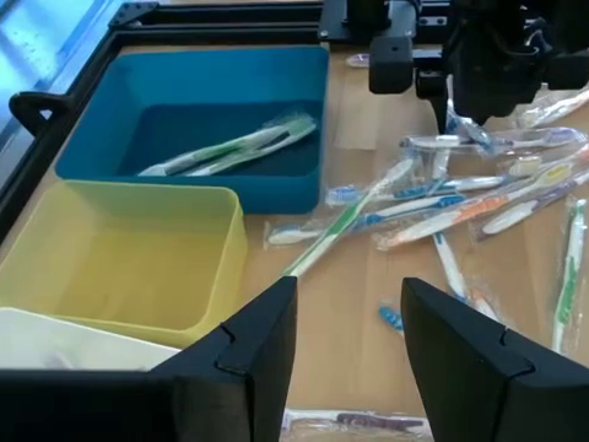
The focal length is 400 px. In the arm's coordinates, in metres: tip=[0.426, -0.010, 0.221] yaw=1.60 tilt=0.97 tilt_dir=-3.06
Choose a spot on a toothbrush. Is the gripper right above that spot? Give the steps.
Toothbrush: at (396, 172)
Going straight down, the gripper lands at: (350, 426)
Offset right in the image ≈ 0.057 m
Offset up in the image ≈ 0.210 m
Image right, in the arm's axes = (cos(yaw), sin(yaw)) = (cos(1.60), sin(1.60)) = (-0.029, 1.000)
Image up, in the arm's axes = (-sin(yaw), cos(yaw)) = (-1.000, -0.029)
Move = offset right × image right + offset up × image up = 0.057 × (-0.029, 1.000) + 0.210 × (-1.000, -0.029) = (-0.212, 0.051) m
Goal = tip + move = (0.426, -0.010) + (-0.212, 0.051) = (0.214, 0.041) m
Length of the move = √((-0.212)² + 0.051²) = 0.218 m
Lined up (within 0.02 m)? 0.218 ≥ 0.02, so no
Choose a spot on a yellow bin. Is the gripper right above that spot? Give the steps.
Yellow bin: at (124, 263)
Going straight down, the gripper lands at: (350, 426)
Offset right in the image ≈ -0.209 m
Offset up in the image ≈ 0.146 m
Image right, in the arm's axes = (cos(yaw), sin(yaw)) = (cos(1.60), sin(1.60)) = (-0.029, 1.000)
Image up, in the arm's axes = (-sin(yaw), cos(yaw)) = (-1.000, -0.029)
Move = offset right × image right + offset up × image up = -0.209 × (-0.029, 1.000) + 0.146 × (-1.000, -0.029) = (-0.140, -0.213) m
Goal = tip + move = (0.426, -0.010) + (-0.140, -0.213) = (0.286, -0.223) m
Length of the move = √((-0.140)² + (-0.213)²) = 0.255 m
Lined up (within 0.02 m)? 0.255 ≥ 0.02, so no
